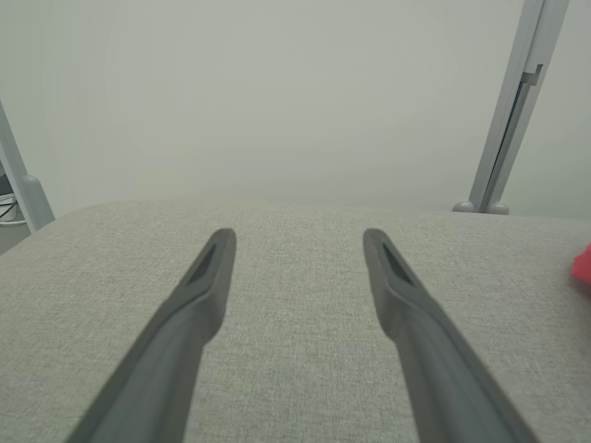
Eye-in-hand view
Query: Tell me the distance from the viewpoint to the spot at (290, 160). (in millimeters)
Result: From where the picture was taken, the spot at (290, 160) is about 670 mm away.
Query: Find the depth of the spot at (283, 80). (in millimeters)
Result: The spot at (283, 80) appears at a camera distance of 590 mm.
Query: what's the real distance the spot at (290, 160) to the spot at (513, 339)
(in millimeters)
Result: The estimated distance from the spot at (513, 339) to the spot at (290, 160) is 522 mm.
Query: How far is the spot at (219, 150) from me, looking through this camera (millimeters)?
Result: The spot at (219, 150) lies at roughly 678 mm from the camera.
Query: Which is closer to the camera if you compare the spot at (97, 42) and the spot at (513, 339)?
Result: Comparing the spot at (97, 42) with the spot at (513, 339), the nearer to the camera is the spot at (513, 339).
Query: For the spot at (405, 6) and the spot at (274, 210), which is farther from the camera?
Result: Between the spot at (405, 6) and the spot at (274, 210), the one lying at greater depth is the spot at (405, 6).
